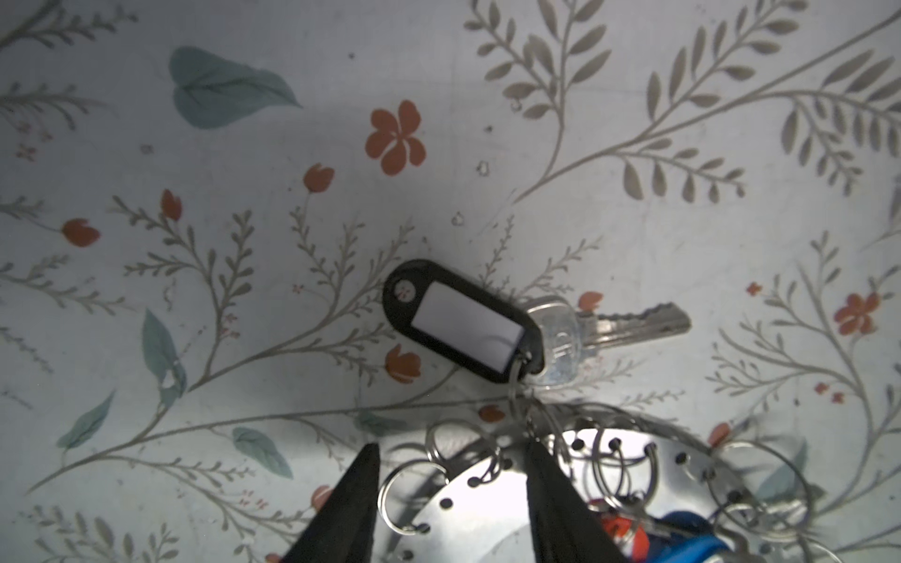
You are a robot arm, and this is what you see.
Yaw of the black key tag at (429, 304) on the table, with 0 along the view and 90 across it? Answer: ~62 degrees
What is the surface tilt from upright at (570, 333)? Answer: ~89 degrees
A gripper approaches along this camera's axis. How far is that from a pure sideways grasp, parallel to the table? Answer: ~78 degrees
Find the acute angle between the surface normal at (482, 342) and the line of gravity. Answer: ~2 degrees
